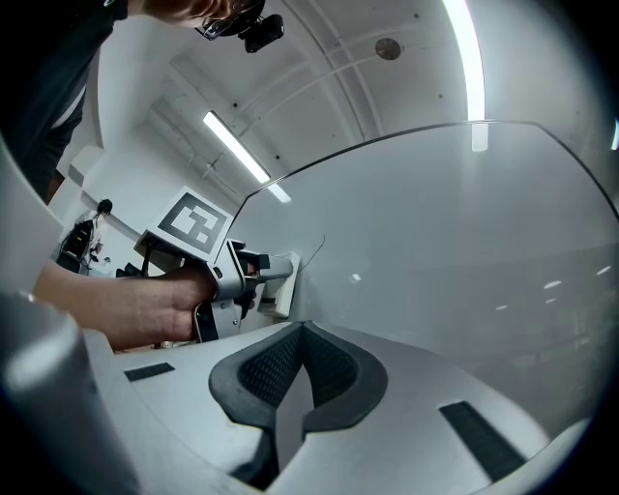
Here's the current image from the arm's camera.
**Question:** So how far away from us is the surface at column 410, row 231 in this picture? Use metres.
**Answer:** 0.19 metres

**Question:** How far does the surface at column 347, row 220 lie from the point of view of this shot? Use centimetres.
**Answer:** 26 centimetres

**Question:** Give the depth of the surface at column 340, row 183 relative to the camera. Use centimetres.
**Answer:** 34 centimetres

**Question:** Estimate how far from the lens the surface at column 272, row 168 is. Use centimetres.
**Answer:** 249 centimetres

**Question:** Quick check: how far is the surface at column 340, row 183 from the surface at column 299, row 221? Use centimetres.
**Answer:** 14 centimetres

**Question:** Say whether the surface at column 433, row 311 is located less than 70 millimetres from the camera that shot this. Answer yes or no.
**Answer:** no

